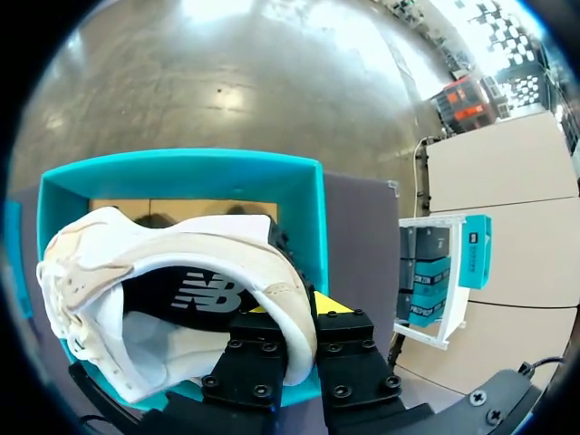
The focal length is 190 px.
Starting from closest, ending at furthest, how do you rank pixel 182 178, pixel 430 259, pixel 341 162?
pixel 182 178 → pixel 430 259 → pixel 341 162

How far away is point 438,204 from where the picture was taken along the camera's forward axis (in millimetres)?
1672

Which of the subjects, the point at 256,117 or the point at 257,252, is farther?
the point at 256,117

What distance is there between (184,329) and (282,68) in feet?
5.833

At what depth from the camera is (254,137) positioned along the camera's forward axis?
3.566 ft

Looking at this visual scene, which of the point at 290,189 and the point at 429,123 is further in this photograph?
the point at 429,123

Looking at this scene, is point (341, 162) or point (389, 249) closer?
point (389, 249)

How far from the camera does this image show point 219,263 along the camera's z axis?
7.4 cm

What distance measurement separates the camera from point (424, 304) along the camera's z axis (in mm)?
981

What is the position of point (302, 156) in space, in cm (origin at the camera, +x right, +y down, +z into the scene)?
(-0.5, -44.5, 122.4)

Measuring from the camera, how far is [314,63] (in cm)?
136.4

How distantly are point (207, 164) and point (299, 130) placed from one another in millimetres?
1223

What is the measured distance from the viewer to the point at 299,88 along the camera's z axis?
49.83 inches

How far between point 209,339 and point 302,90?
1.646m

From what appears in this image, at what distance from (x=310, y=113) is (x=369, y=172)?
26.52 inches

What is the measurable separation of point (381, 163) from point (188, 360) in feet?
5.878

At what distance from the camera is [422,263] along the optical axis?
1.043 m

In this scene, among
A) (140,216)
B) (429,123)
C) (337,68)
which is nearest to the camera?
(140,216)

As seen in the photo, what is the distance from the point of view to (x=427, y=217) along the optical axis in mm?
1002

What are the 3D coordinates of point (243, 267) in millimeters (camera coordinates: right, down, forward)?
(-25, 19, 76)

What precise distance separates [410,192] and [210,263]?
2032 mm

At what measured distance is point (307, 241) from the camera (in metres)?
0.214

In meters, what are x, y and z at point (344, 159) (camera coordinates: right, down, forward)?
(0.320, -0.488, 1.379)
